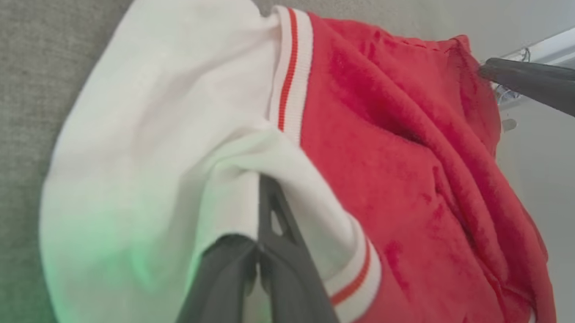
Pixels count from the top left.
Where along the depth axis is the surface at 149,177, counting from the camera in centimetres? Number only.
9.2
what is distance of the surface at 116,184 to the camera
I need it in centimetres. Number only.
8.8
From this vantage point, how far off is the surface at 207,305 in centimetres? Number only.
6.6
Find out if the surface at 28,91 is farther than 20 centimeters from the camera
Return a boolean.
False
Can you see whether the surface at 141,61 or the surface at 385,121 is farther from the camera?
surface at 385,121
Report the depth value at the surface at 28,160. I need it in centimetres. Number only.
8.3
